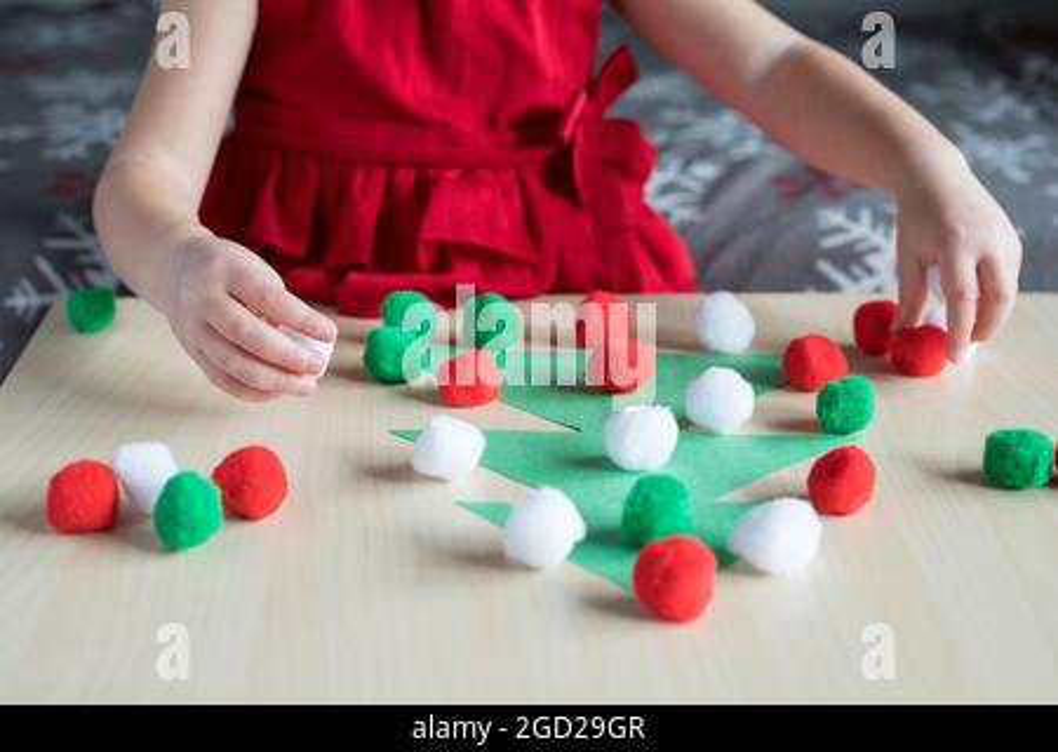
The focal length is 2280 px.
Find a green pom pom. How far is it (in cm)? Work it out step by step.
Pixel: (189, 511)
Edge pixels: (175, 548), (201, 475)
Apparent size = √((201 − 175)² + (548 − 475)²) = 77 px
Physical size ≈ 2.4 cm
Distance = focal length × physical size ÷ apparent size = 2280 × 2.4 ÷ 77 = 71.1 cm
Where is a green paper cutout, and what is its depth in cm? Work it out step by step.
Pixel: (612, 482)
Edge pixels: (400, 435), (847, 440)
Apparent size = √((847 − 400)² + (440 − 435)²) = 447 px
Physical size ≈ 15.2 cm
Distance = focal length × physical size ÷ apparent size = 2280 × 15.2 ÷ 447 = 77.5 cm
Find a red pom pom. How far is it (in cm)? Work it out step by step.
Pixel: (675, 576)
Edge pixels: (654, 614), (697, 539)
Apparent size = √((697 − 654)² + (614 − 539)²) = 86 px
Physical size ≈ 2.5 cm
Distance = focal length × physical size ÷ apparent size = 2280 × 2.5 ÷ 86 = 66.3 cm
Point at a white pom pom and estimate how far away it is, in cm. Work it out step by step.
Pixel: (777, 534)
Edge pixels: (732, 548), (821, 525)
Apparent size = √((821 − 732)² + (548 − 525)²) = 92 px
Physical size ≈ 2.8 cm
Distance = focal length × physical size ÷ apparent size = 2280 × 2.8 ÷ 92 = 69.4 cm
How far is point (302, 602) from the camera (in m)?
0.683
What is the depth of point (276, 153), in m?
1.006
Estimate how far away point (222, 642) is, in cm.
66.2
